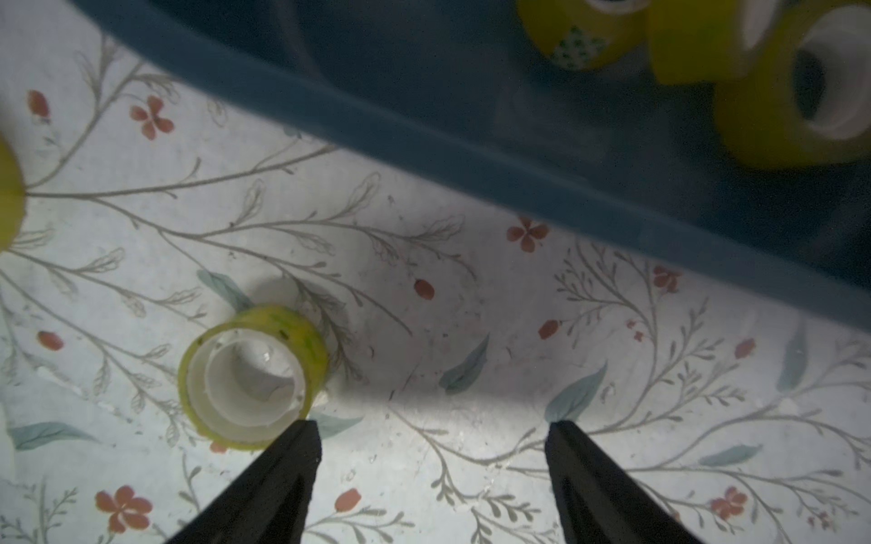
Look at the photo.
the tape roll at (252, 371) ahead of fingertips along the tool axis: 2.1 centimetres.
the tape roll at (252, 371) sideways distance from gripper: 6.7 centimetres left.
